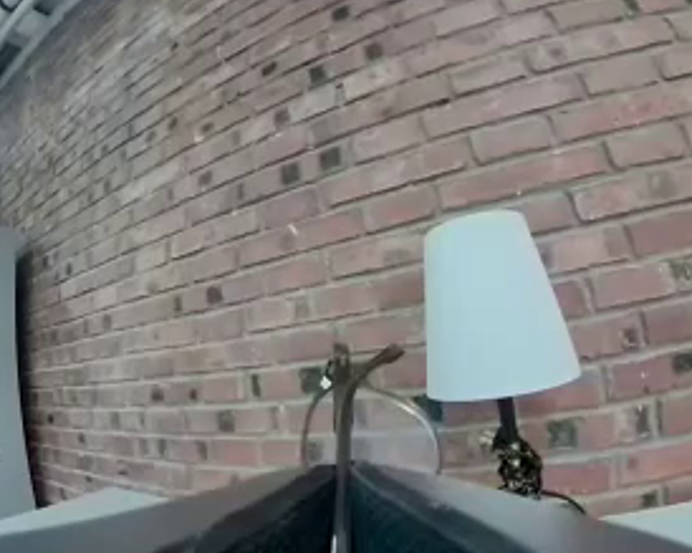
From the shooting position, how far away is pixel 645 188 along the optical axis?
1.384 ft

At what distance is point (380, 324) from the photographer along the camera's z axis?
1.819 feet

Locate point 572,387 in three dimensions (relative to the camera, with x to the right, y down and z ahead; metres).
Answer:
(0.291, 0.142, 0.439)

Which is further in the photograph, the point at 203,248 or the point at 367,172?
the point at 203,248

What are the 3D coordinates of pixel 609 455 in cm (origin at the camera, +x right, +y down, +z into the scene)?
(34.0, 23.0, 40.6)

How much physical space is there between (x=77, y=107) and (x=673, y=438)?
1.613 meters

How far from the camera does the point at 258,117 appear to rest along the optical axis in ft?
2.259

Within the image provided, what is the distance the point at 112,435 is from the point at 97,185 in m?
0.643

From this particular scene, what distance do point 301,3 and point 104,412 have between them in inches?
40.30

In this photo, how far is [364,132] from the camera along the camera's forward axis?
59.5cm

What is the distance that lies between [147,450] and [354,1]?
3.314 feet

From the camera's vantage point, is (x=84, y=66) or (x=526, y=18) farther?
(x=84, y=66)

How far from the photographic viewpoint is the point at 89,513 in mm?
598

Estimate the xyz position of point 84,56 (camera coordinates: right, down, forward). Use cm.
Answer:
(-89.6, -75.9, 105.6)

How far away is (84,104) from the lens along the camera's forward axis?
99.5 cm

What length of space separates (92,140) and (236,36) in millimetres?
541

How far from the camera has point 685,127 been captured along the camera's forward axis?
1.315 ft

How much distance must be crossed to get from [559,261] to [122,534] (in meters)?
0.520

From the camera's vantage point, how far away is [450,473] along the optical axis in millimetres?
487

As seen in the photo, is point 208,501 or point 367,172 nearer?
point 208,501

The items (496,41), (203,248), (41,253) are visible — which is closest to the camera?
(496,41)

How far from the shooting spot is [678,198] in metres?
0.402

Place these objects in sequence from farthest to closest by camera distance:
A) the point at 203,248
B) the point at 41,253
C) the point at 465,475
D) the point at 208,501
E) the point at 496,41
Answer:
the point at 41,253 → the point at 203,248 → the point at 496,41 → the point at 465,475 → the point at 208,501
